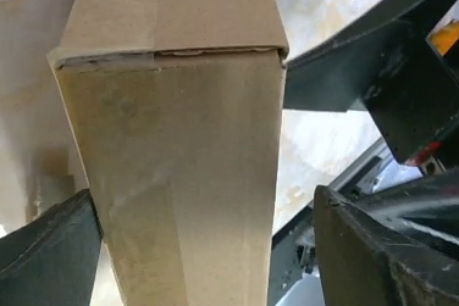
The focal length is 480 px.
I need to move sideways to line up with the box at (x=167, y=59), and the move is 0.008 m to the left.
